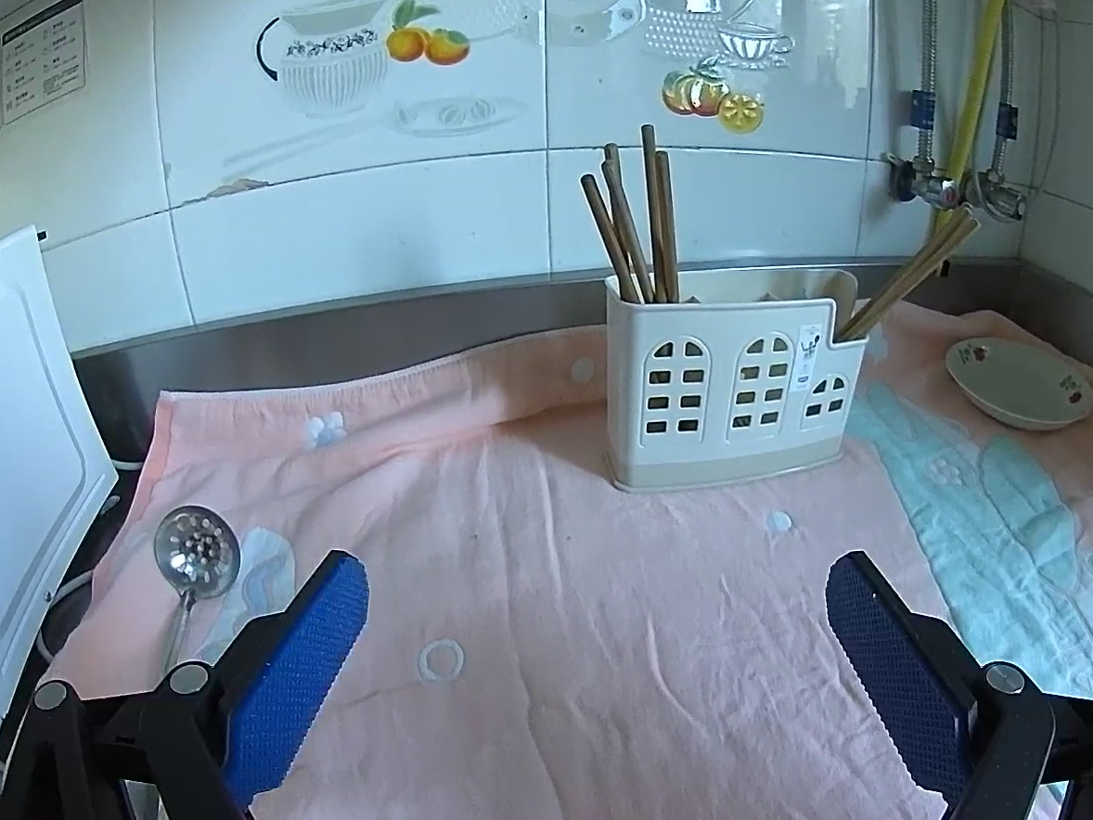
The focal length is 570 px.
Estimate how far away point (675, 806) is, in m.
0.208
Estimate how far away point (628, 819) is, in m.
0.202
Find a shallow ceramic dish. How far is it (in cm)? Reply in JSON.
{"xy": [1026, 388], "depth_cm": 51.0}
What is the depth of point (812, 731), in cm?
23.6
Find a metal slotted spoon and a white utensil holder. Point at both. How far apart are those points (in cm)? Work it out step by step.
Metal slotted spoon: pixel (197, 551), depth ≈ 29.8 cm
White utensil holder: pixel (738, 384), depth ≈ 37.8 cm
Difference across the image ≈ 37.4 cm
Depth difference = 37.8 − 29.8 = 8.0 cm
Distance = √(difference across the image² + depth difference²) = √(37.4² + 8.0²) = 38.2 cm
